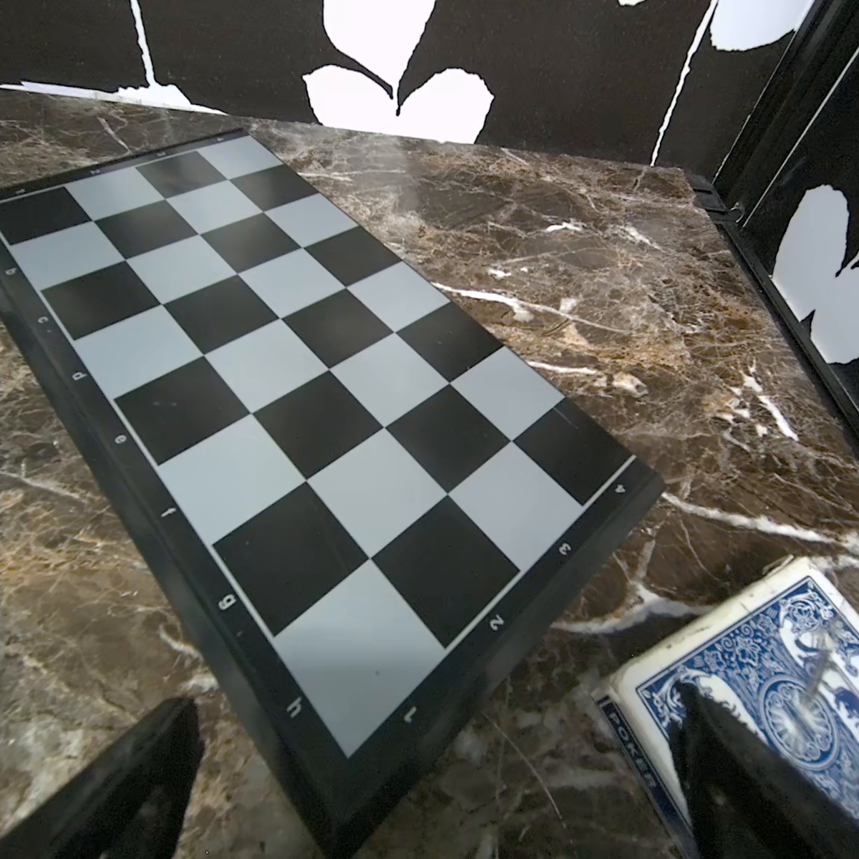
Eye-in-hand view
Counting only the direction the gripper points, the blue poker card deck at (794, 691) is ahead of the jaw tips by 3.7 centimeters.
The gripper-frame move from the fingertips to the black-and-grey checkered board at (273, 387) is 5.8 centimeters left, 2.7 centimeters up and 9.8 centimeters forward.
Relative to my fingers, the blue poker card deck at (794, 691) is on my right.
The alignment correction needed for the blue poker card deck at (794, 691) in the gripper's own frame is 10.8 centimeters right and 4.0 centimeters down.
